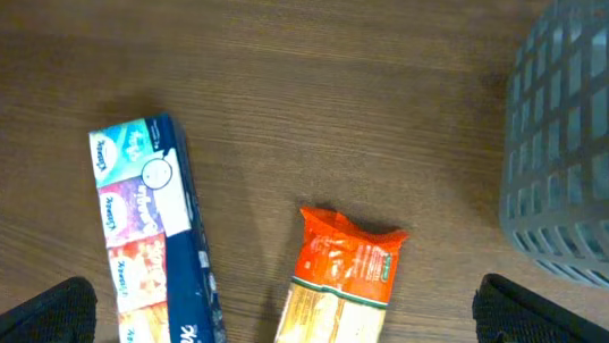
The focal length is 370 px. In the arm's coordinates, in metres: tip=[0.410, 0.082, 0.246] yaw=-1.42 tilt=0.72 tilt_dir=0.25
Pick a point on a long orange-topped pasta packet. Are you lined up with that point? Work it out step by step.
Long orange-topped pasta packet: at (341, 286)
Where the gripper would land, going straight down: (316, 275)
Gap right in the image ≈ 0.021 m
Gap up in the image ≈ -0.009 m
Image right, in the arm's axes = (cos(yaw), sin(yaw)) = (cos(-1.42), sin(-1.42)) = (0.150, -0.989)
Image up, in the arm's axes = (-sin(yaw), cos(yaw)) = (0.989, 0.150)
Move = gap right × image right + gap up × image up = 0.021 × (0.150, -0.989) + (-0.009) × (0.989, 0.150) = (-0.006, -0.022) m
Goal = tip + move = (0.410, 0.082) + (-0.006, -0.022) = (0.404, 0.060) m
Length of the move = √((-0.006)² + (-0.022)²) = 0.023 m
Lined up (within 0.02 m)? 0.023 ≥ 0.02, so no
